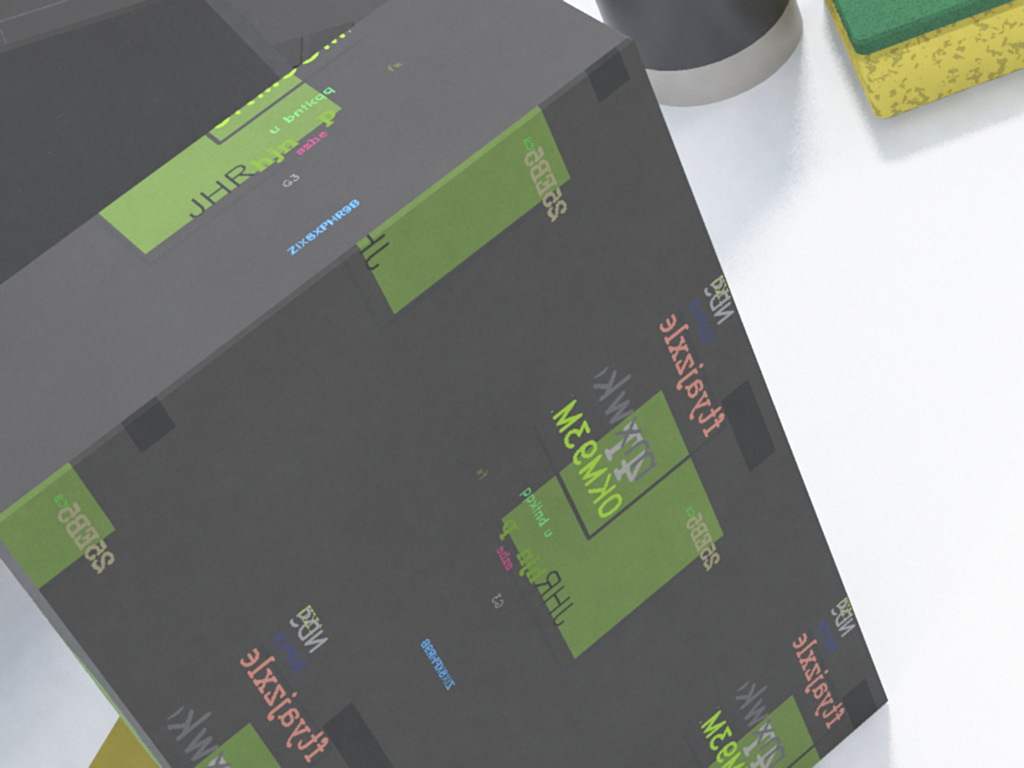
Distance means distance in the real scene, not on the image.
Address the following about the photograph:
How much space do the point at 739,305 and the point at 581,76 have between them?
0.261 metres

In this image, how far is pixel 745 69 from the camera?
75.3 centimetres

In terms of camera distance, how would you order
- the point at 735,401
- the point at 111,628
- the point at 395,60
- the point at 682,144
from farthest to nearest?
1. the point at 682,144
2. the point at 735,401
3. the point at 395,60
4. the point at 111,628

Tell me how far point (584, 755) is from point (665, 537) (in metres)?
0.054

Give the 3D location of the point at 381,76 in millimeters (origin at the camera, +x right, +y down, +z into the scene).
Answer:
(-25, -58, 460)

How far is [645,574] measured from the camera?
1.673 ft

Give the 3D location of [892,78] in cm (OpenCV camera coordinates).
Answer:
(11.2, -9.0, 71.5)

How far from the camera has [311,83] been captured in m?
0.466

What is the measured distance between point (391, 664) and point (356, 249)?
9.4cm

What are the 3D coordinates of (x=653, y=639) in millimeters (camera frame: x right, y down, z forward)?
(30, 55, 521)

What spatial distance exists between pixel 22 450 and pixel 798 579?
0.637 ft

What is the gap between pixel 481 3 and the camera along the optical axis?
1.527ft

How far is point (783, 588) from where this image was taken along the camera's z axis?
539 mm

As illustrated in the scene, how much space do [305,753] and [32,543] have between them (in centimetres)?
8.6

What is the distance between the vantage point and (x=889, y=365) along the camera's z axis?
657 millimetres

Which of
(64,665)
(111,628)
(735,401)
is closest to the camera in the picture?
(111,628)

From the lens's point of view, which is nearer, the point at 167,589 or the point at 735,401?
the point at 167,589

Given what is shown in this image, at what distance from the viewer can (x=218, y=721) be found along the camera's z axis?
0.459m

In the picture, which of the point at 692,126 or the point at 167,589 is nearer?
the point at 167,589

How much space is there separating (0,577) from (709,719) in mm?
263

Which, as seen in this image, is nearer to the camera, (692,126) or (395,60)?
(395,60)

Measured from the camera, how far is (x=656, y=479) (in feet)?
1.636

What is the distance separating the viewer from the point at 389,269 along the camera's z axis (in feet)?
1.422
